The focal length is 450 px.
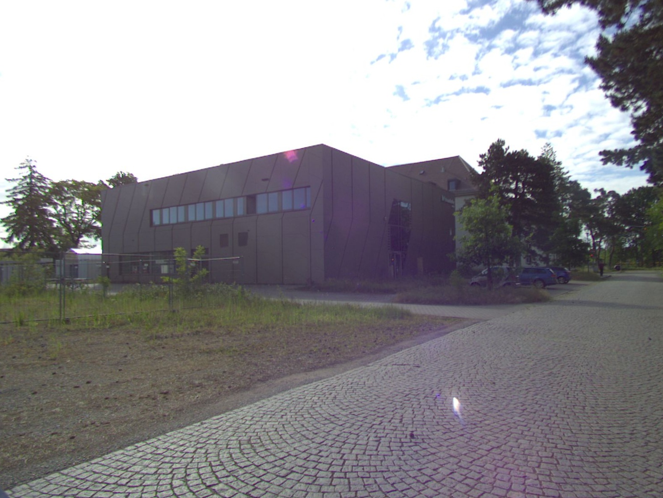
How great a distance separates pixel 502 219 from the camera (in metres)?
22.7

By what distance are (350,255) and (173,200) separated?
18.4 m

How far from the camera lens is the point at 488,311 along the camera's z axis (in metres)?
15.7

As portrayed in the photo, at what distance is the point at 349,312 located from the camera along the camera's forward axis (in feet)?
47.5

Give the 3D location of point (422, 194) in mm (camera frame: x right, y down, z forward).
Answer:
(9483, -5523, 46848)

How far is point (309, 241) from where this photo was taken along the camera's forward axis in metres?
32.8

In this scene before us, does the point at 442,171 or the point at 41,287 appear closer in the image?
the point at 41,287

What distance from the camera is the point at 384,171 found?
40.1 meters

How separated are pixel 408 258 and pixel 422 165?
39.0 metres

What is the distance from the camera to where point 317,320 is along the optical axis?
12077 mm

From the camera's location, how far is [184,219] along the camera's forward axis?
41.3m

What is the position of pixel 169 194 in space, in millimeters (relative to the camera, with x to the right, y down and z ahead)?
(-15124, -4954, 42437)

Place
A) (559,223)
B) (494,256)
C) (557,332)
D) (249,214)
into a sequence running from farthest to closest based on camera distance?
(559,223)
(249,214)
(494,256)
(557,332)

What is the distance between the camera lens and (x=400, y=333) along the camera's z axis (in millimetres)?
10703

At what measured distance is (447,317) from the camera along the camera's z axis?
13.8 m

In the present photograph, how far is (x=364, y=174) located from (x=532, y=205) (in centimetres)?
2957

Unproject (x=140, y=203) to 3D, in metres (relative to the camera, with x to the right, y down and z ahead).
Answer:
(-19.08, -4.45, 45.20)

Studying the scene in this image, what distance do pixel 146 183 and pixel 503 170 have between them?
138 feet

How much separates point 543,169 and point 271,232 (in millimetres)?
40099

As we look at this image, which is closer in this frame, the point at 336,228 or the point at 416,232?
the point at 336,228

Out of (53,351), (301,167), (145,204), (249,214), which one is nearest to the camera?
(53,351)

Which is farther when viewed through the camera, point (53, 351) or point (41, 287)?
point (41, 287)

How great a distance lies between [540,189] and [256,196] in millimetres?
37997
